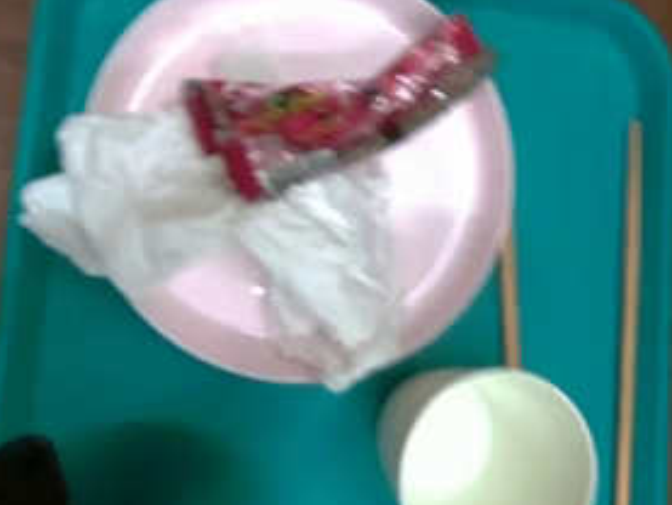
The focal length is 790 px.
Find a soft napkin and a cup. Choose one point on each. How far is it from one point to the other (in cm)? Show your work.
Soft napkin: pixel (139, 210), depth ~ 30.5 cm
Cup: pixel (486, 433), depth ~ 30.1 cm
Difference in the image plane ~ 15.9 cm
Depth difference = 30.5 - 30.1 = 0.4 cm
Straight-line distance = sqrt(difference in the image plane**2 + depth difference**2) = sqrt(15.9**2 + 0.4**2) = 15.9 cm
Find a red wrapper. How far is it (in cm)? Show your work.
Location: (285, 129)
Opposite edges: (202, 145), (480, 78)
Size in the image = sqrt((480 - 202)**2 + (145 - 78)**2) = 286 px
Real size ~ 12.5 cm
Depth = focal length * real size / size in the image = 790 * 12.5 / 286 = 34.5 cm
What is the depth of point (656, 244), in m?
0.402
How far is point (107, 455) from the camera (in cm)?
33.0
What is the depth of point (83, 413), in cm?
32.9
